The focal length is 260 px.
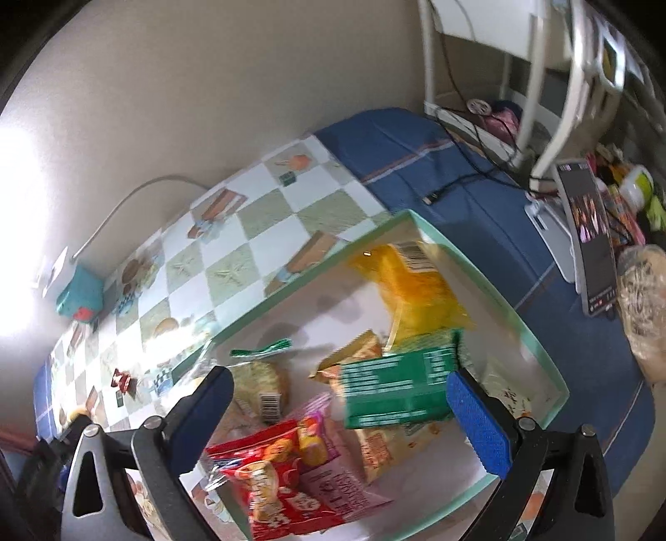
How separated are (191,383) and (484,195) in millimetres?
366

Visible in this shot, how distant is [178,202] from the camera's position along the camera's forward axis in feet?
1.13

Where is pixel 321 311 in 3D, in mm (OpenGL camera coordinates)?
(-14, -17, -236)

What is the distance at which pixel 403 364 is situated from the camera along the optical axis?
0.14 meters

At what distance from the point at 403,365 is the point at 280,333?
132 mm

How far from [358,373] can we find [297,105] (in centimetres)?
39.2

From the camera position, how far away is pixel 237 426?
0.539ft

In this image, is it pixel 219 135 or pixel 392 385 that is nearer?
pixel 392 385

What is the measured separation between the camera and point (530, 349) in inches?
6.60

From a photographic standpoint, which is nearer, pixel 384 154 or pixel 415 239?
pixel 415 239

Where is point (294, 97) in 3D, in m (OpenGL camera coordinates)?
(-0.067, 0.302, -0.306)

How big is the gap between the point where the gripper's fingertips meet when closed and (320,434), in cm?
7.1

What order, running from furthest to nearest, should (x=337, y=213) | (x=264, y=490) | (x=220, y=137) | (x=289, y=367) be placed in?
(x=220, y=137), (x=337, y=213), (x=289, y=367), (x=264, y=490)

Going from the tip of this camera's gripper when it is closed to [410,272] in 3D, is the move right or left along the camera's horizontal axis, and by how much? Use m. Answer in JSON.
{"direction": "right", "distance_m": 0.051}

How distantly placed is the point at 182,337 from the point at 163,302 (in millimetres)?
70

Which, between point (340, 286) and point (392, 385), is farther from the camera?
point (340, 286)

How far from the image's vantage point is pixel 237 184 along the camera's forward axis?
33.3 cm

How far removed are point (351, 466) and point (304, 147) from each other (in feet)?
1.27

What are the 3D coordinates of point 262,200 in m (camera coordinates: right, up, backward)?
(-0.099, 0.122, -0.314)

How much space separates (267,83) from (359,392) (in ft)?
1.31

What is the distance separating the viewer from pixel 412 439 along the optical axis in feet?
0.49

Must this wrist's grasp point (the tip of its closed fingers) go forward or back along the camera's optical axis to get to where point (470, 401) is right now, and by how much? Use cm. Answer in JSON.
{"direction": "back", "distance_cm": 4.8}

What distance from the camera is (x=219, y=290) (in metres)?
0.27

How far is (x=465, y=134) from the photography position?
1.105 feet

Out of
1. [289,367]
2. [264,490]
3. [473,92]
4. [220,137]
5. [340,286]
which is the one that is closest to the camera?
[264,490]

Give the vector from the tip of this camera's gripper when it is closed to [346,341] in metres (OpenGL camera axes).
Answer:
(0.007, -0.005, -0.091)

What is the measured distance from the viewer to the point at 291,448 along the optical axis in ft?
0.46
